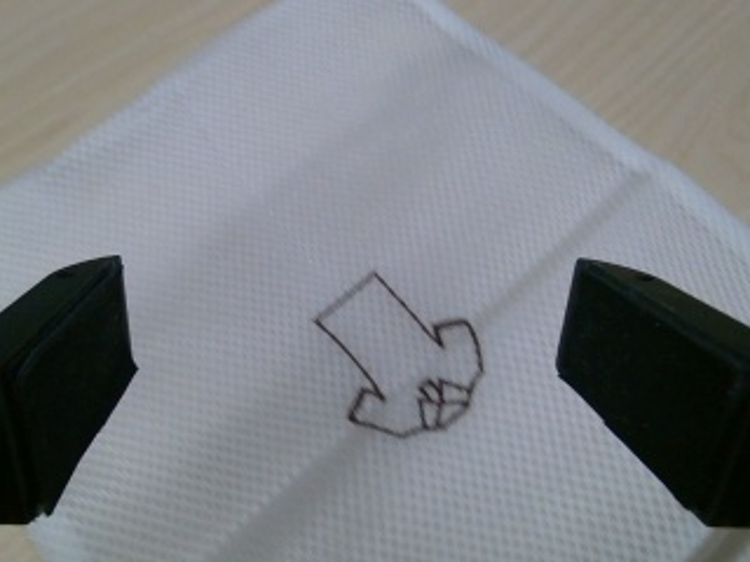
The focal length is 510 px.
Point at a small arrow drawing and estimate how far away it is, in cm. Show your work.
Location: (404, 357)
Opposite edges: (376, 273), (430, 430)
Apparent size = √((430 − 376)² + (430 − 273)²) = 166 px
True size ≈ 6.9 cm
Distance = focal length × true size ÷ apparent size = 510 × 6.9 ÷ 166 = 21.2 cm
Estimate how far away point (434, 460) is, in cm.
19.7
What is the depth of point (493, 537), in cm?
18.7
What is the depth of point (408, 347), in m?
0.213
